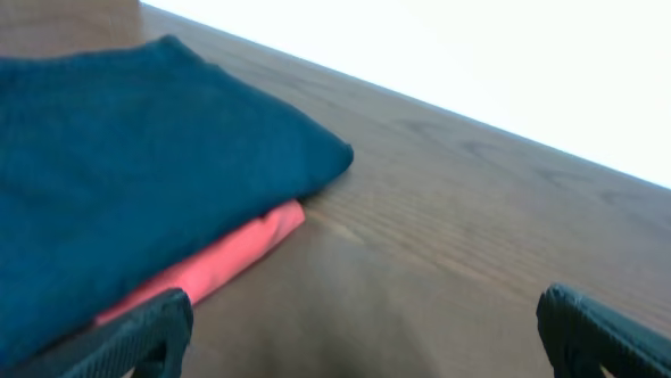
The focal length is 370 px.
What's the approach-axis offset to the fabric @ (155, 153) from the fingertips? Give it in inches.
6.5 inches
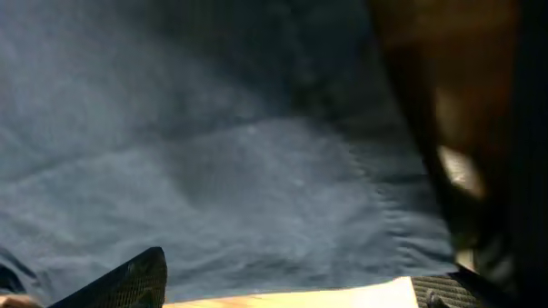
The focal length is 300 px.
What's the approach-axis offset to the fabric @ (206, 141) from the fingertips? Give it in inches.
0.6 inches
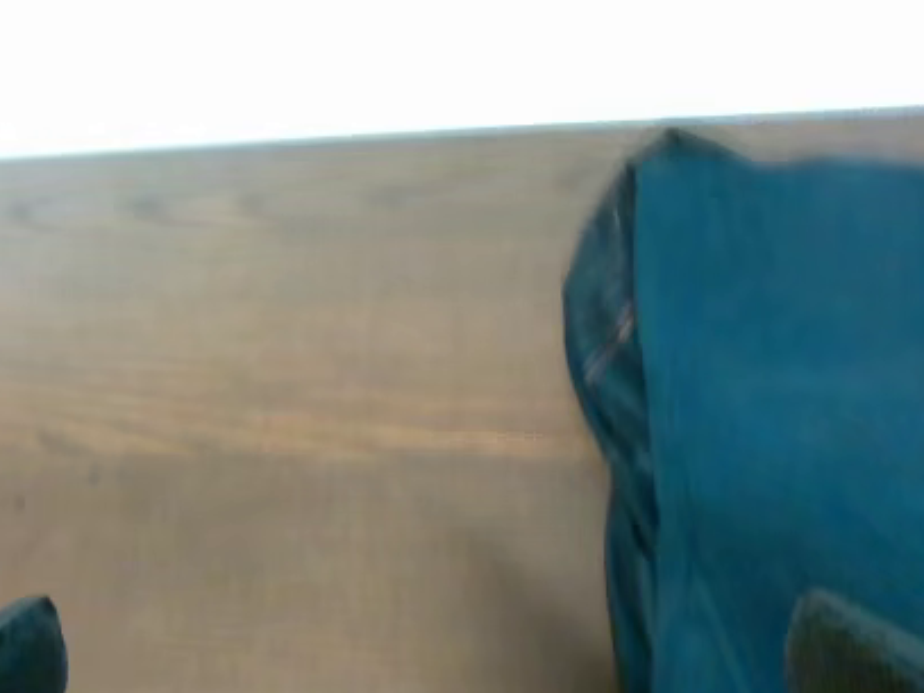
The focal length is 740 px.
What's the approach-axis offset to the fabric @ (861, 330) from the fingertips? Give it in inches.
10.4 inches
